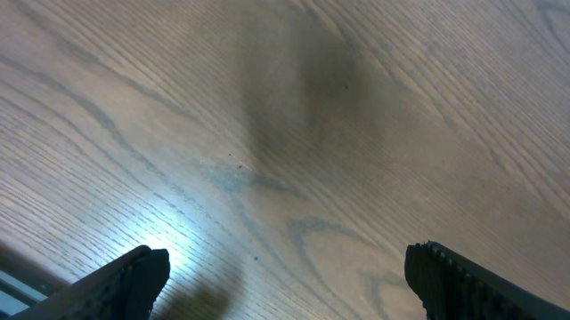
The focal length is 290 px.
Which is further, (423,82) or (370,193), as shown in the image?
(423,82)

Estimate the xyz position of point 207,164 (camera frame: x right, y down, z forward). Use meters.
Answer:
(-0.084, 0.005, 0.304)

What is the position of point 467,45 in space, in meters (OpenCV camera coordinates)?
(0.240, -0.153, 0.381)

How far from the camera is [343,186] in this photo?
330mm

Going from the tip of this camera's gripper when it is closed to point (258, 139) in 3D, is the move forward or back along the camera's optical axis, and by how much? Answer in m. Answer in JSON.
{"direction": "forward", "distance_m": 0.221}

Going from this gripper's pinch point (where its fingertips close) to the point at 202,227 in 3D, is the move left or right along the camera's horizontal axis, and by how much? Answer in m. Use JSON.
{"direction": "left", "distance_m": 0.086}

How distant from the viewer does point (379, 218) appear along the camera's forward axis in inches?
13.20

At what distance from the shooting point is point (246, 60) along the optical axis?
1.055 ft

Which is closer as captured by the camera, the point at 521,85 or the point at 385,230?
the point at 385,230

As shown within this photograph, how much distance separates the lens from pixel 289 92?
32.8 centimetres

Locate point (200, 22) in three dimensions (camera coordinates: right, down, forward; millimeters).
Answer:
(-94, -151, 316)

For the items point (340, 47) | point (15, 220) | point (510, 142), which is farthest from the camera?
point (510, 142)

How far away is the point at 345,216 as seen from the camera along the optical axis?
32.8cm

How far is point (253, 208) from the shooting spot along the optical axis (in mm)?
309

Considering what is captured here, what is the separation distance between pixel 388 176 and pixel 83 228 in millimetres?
328

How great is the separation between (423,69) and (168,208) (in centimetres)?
34.3

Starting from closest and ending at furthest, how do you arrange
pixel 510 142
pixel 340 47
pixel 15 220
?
pixel 15 220, pixel 340 47, pixel 510 142

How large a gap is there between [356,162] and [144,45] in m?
0.263

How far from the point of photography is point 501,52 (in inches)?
15.39

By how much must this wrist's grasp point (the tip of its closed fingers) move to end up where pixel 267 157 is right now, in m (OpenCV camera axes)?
(-0.020, -0.036, 0.221)

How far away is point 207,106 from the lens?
30.9cm

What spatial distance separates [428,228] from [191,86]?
0.318m

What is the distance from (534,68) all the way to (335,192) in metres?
0.342

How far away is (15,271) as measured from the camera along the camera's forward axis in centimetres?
26.5

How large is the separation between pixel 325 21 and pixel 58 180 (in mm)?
332

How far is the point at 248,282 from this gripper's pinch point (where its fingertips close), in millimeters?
232
